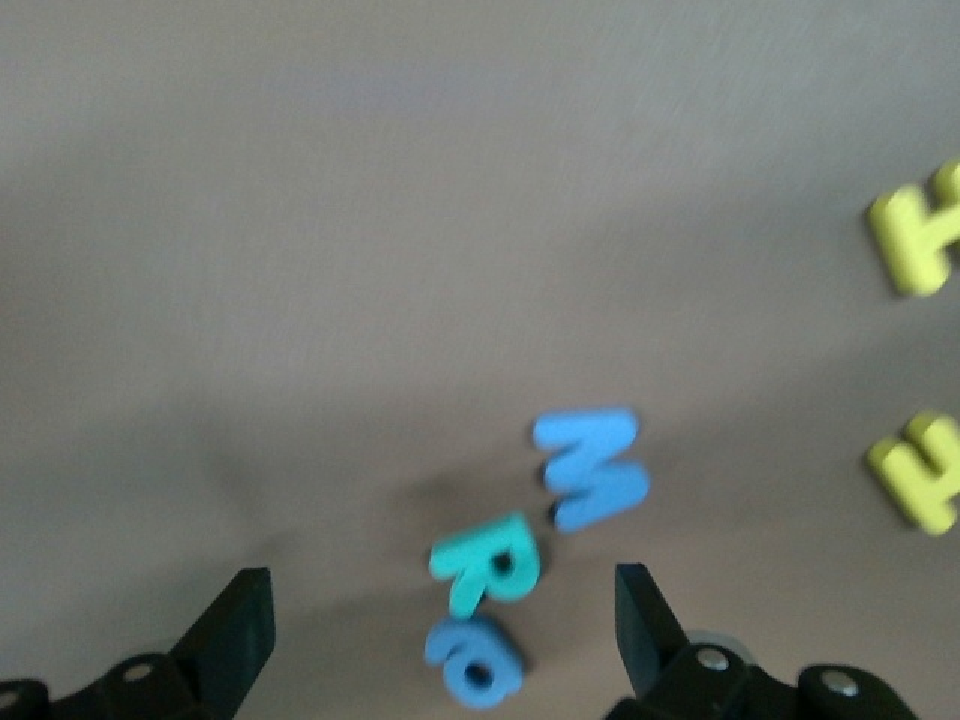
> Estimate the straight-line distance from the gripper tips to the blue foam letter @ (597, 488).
2.2 in
